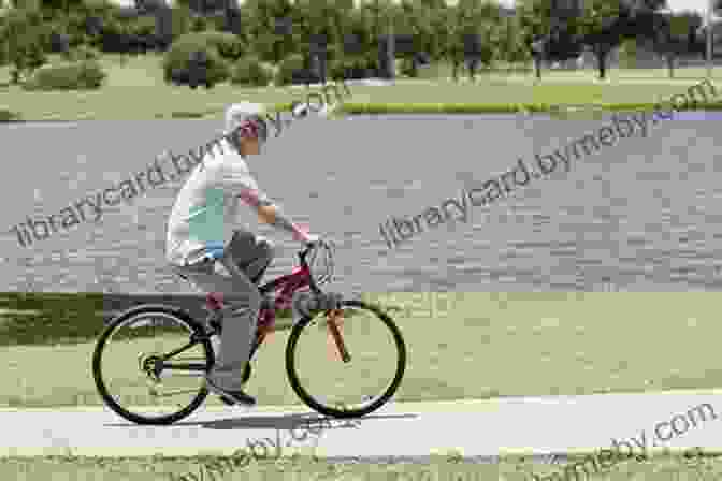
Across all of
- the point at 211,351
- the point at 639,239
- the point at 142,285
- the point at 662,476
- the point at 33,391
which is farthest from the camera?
the point at 639,239

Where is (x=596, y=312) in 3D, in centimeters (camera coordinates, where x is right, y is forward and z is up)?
(256, 3066, -79)

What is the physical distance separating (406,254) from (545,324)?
2236 cm

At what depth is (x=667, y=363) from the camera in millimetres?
23156

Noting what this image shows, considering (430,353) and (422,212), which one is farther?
(422,212)

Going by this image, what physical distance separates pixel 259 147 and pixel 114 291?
25.6m

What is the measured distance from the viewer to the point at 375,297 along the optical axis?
114ft

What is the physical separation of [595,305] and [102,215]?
38.7 m

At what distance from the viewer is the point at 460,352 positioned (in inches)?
985

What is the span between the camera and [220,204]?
54.9ft

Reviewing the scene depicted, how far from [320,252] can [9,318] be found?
1929cm

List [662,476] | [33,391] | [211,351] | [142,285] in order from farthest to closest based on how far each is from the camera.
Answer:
[142,285], [33,391], [211,351], [662,476]

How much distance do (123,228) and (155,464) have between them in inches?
1870

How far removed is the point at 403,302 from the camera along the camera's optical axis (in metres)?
33.4

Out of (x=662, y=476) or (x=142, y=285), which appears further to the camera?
(x=142, y=285)

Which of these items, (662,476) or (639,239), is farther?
(639,239)

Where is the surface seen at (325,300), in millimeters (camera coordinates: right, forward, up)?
(-221, 17312, -366)

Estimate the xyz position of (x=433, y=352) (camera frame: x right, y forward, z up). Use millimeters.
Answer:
(643, 25031, -996)

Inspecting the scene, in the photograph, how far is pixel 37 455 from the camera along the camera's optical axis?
16.0m

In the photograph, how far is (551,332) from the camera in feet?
90.6

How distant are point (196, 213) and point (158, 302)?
19.0m

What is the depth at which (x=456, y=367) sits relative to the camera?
23187mm

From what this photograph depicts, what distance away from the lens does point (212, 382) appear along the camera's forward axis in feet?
56.7
